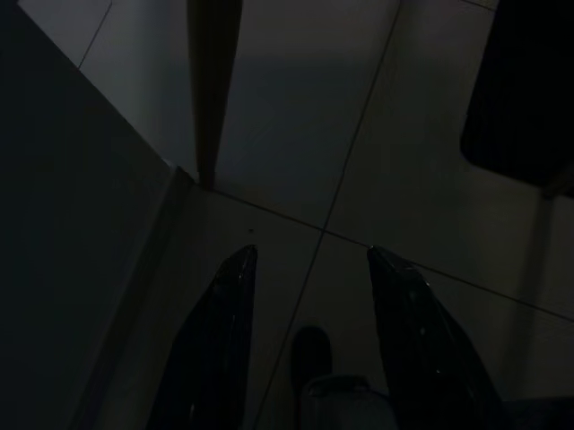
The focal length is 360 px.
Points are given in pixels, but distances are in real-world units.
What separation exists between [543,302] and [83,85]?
2.623ft

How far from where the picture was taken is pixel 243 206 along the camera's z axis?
2.260 ft

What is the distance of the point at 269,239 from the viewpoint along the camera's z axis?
681 mm

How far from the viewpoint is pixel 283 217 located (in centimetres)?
68.9

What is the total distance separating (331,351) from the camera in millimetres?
648

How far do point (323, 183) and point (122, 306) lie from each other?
41.6 centimetres

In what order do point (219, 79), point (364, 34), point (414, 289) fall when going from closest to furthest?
point (414, 289), point (219, 79), point (364, 34)

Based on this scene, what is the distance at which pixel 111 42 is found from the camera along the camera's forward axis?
0.763 metres

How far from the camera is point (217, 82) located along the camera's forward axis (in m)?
0.393

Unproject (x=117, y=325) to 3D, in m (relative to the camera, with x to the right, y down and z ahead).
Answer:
(-0.289, 0.179, 0.589)

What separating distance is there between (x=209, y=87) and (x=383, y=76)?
47.6cm

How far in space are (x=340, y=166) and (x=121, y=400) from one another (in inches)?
23.11

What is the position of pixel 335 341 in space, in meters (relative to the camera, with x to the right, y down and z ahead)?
(0.078, 0.226, 0.651)

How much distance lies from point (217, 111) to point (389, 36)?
0.509m

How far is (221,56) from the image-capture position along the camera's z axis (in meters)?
0.359

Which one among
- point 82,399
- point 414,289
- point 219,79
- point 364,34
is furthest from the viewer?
point 364,34

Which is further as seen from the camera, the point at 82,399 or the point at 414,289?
the point at 82,399

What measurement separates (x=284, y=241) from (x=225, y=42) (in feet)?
1.321

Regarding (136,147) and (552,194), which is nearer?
(136,147)

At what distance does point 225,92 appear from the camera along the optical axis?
0.428 meters

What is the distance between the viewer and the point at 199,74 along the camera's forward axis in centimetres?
38.2

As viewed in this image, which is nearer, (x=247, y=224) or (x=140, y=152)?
(x=140, y=152)

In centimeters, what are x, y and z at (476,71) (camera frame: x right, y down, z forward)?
(39.2, -31.1, 76.7)
